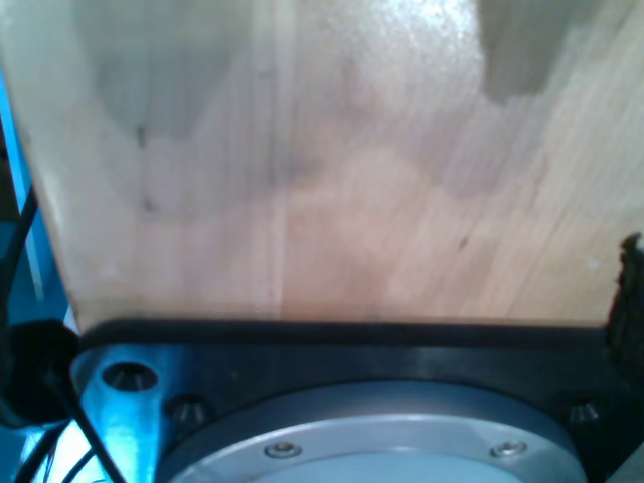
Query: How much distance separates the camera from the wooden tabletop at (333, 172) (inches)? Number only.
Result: 4.2
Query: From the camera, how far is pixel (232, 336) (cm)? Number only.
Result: 13.3
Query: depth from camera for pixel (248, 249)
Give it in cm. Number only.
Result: 11.9
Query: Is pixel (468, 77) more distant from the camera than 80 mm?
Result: yes
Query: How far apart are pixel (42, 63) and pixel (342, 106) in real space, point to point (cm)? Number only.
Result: 4.5
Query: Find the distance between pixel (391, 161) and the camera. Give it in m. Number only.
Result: 0.106
